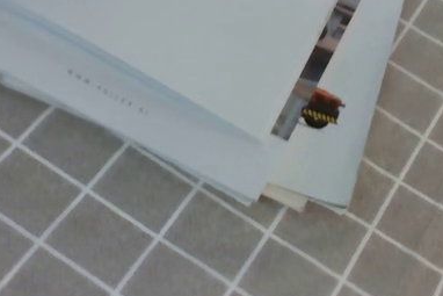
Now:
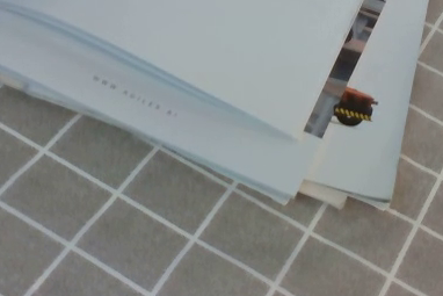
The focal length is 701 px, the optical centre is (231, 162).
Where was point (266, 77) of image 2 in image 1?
[237, 78]
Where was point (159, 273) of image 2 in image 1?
[124, 270]
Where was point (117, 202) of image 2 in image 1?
[86, 199]
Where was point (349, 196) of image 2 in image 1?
[309, 200]
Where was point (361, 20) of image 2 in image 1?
[336, 16]
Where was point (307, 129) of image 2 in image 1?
[274, 131]
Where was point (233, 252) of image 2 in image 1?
[195, 252]
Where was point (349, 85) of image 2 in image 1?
[319, 85]
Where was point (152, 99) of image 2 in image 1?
[124, 95]
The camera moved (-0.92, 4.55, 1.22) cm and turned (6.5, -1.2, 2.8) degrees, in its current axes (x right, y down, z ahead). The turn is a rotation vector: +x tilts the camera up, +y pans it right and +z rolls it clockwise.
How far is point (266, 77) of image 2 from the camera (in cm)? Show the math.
Match in image 1: (237, 78)
Lens distortion: small
Corrected for the turn = (237, 78) rotated by (-6.5, 1.2, -2.8) degrees = (249, 157)
Parallax in y = 157 - 77 = 80 px
Pixels from centre = 157 - 162 = -5 px
Depth = (focal length * move down - pixels from centre * move ahead) / parallax = (701 * 4.55 - (-5) * 1.22) / 80 = (3189.55 - (-6.1)) / 80 = 3195.65 / 80 = 39.9 cm
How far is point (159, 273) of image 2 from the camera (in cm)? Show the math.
Match in image 1: (124, 270)
Lens distortion: small
Corrected for the turn = (124, 270) rotated by (-6.5, 1.2, -2.8) degrees = (144, 358)
Parallax in y = 358 - 273 = 85 px
Pixels from centre = 358 - 162 = 196 px
Depth = (focal length * move down - pixels from centre * move ahead) / parallax = (701 * 4.55 - 196 * 1.22) / 85 = (3189.55 - 239.12) / 85 = 2950.43 / 85 = 34.7 cm
